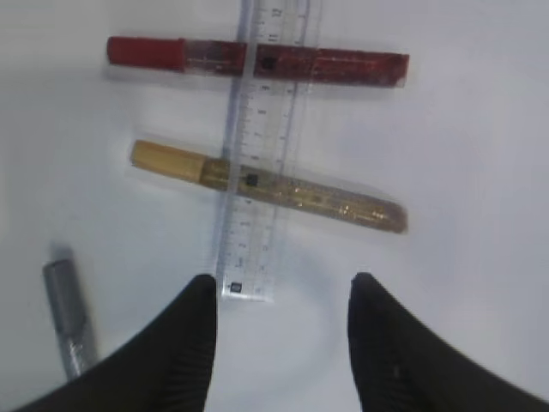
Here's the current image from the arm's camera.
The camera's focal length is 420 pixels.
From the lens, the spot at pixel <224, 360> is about 8.6 in away.
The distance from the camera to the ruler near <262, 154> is 7.8 in.
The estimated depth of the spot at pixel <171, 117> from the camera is 7.8 in.
